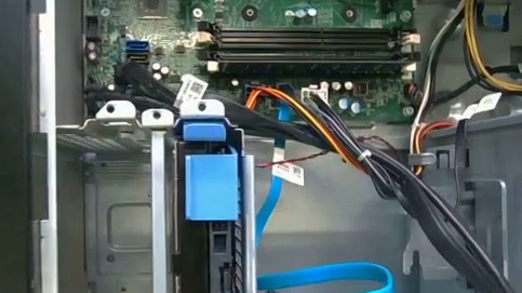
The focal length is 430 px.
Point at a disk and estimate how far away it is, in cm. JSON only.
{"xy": [212, 234], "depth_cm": 17.5}
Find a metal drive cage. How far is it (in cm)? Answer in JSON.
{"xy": [159, 234], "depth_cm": 17.1}
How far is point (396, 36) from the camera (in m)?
0.310
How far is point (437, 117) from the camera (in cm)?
32.9
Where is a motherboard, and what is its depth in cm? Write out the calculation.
Location: (296, 5)
Opposite edges: (87, 16), (413, 16)
Apparent size = 413 - 87 = 326 px
Actual size ≈ 24.0 cm
Depth = focal length × actual size / apparent size = 430 × 24.0 / 326 = 31.7 cm
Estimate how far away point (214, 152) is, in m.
0.175
